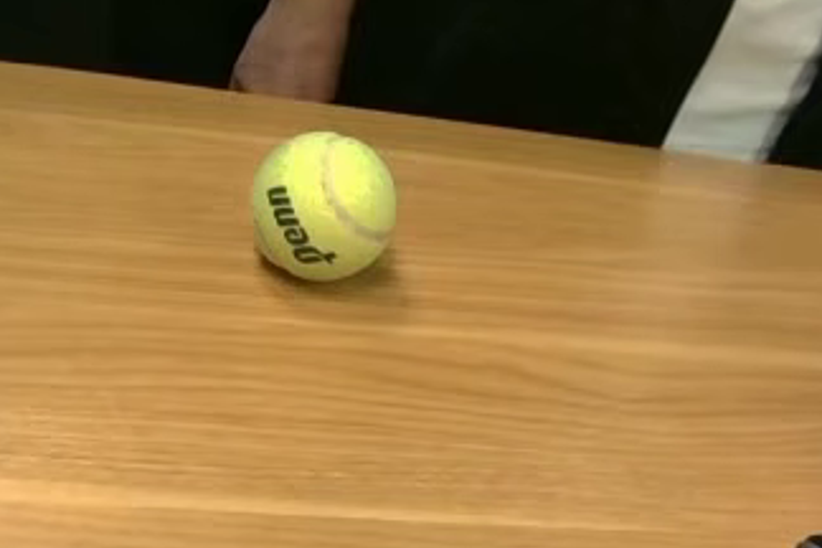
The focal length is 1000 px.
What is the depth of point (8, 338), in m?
0.368
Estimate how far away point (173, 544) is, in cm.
29.8
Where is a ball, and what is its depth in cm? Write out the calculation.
Position in the image: (326, 191)
Edges: (323, 133), (323, 280)
Apparent size = 280 − 133 = 147 px
True size ≈ 6.3 cm
Distance from the camera = focal length × true size / apparent size = 1000 × 6.3 / 147 = 42.9 cm
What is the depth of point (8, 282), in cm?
39.7
